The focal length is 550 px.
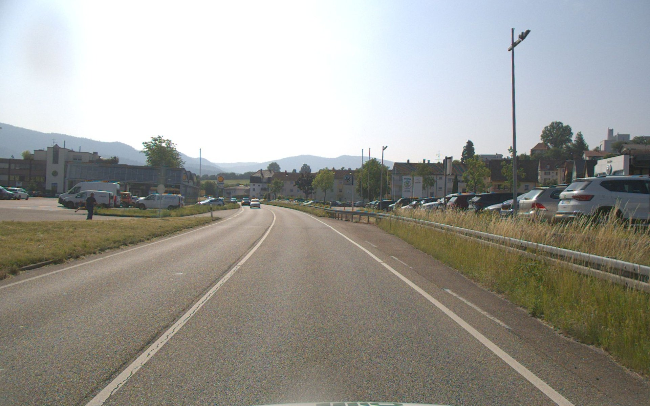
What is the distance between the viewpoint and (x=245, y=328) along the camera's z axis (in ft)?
21.9

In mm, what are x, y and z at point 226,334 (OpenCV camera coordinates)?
(-1208, 1502, 6381)

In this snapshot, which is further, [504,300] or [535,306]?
[504,300]

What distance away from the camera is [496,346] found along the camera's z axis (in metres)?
5.92

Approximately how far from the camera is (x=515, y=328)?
6.84m

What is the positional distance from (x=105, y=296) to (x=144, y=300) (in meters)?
0.85

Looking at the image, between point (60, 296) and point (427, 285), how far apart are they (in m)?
6.40

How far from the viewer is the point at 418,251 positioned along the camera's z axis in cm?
1835

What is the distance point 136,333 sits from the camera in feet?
20.9

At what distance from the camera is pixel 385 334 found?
6421 mm

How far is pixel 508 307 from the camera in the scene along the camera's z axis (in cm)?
833

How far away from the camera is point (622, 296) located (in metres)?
6.37

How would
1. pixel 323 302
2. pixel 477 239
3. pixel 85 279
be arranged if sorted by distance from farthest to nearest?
pixel 477 239 > pixel 85 279 > pixel 323 302

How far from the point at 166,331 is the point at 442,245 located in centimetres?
1152

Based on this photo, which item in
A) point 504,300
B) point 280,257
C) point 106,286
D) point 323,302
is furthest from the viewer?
point 280,257

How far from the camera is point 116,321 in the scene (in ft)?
23.1

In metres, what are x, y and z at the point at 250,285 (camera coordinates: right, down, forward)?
(-1.47, 1.50, 10.10)

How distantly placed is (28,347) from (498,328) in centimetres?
540

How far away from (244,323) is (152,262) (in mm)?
7709

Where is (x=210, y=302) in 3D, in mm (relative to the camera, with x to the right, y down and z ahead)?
(-1816, 1495, 8304)

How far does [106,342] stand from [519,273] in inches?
260

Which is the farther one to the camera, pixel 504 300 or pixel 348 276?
pixel 348 276

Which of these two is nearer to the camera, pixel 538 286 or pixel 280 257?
pixel 538 286
